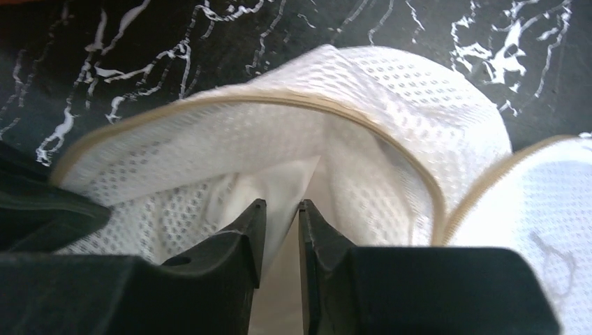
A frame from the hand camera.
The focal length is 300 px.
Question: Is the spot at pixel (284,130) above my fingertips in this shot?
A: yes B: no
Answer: A

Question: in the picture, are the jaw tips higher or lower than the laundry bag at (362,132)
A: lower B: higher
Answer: A

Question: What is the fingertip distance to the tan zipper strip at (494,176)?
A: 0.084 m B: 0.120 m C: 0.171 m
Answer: B

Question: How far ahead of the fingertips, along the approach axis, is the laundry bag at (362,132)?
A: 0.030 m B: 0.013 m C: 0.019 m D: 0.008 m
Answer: A

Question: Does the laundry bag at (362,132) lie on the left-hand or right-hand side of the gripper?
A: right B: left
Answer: A

